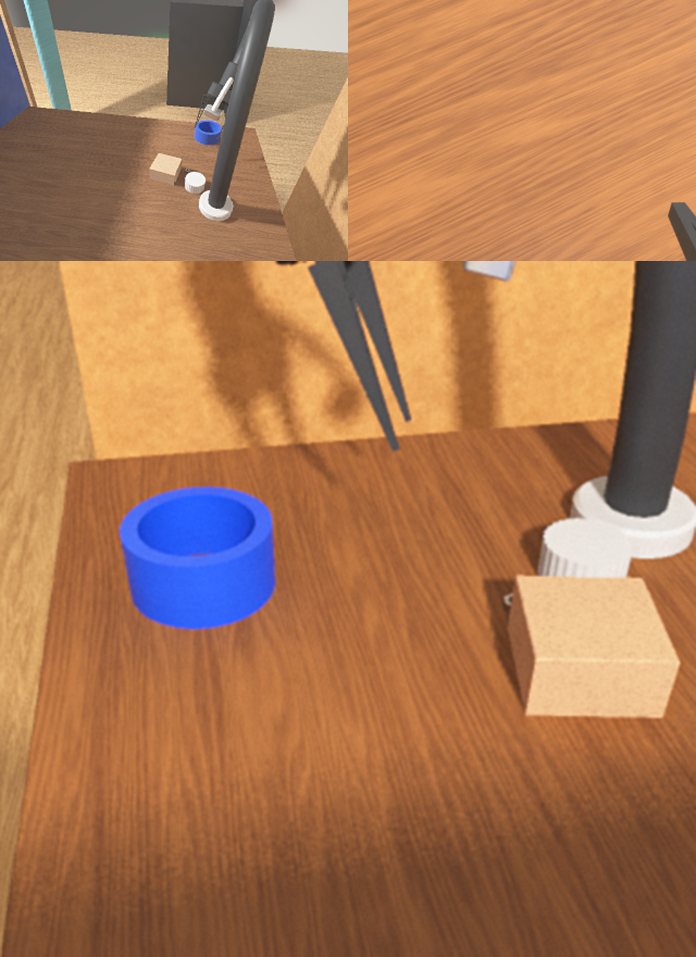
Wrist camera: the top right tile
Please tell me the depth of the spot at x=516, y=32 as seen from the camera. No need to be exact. about 20 cm
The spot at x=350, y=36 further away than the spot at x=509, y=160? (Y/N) N
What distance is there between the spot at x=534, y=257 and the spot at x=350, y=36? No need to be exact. about 13 cm
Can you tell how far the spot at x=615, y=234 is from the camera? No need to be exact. about 24 cm
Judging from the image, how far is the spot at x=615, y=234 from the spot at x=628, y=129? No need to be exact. about 5 cm
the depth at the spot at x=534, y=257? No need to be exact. about 23 cm
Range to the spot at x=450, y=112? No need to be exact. about 20 cm
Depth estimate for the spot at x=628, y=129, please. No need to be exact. about 23 cm
